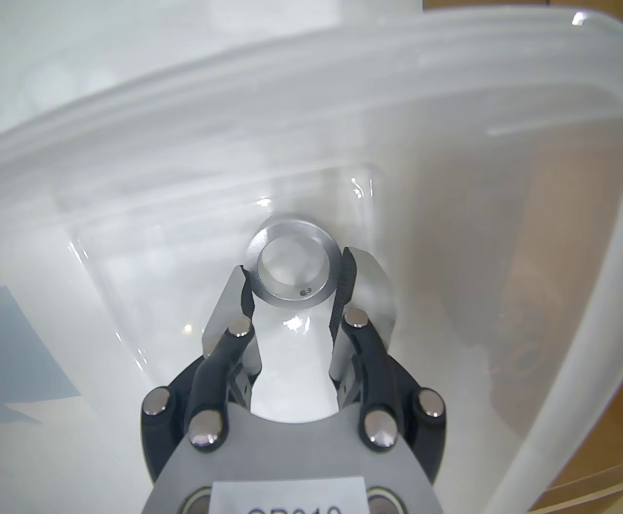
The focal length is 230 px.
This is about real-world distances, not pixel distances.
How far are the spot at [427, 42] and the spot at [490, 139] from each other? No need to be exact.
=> 6 cm
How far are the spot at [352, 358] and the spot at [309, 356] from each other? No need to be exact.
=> 9 cm
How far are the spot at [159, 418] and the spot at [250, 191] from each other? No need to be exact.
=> 10 cm
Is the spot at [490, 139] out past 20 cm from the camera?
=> no
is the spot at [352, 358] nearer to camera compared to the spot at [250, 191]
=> yes
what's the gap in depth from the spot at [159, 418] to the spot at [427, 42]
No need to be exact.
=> 3 cm
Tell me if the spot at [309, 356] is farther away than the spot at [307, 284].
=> yes
